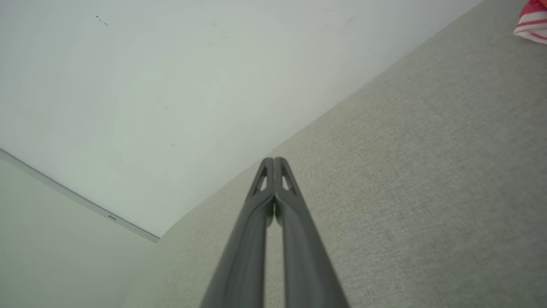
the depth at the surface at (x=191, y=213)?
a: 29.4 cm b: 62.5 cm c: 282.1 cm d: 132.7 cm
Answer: b
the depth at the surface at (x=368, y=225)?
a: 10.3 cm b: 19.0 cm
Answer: b
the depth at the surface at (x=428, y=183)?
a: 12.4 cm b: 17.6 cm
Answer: b
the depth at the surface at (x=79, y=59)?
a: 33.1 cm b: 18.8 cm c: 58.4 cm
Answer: c
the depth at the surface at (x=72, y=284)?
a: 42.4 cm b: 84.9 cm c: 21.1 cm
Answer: b
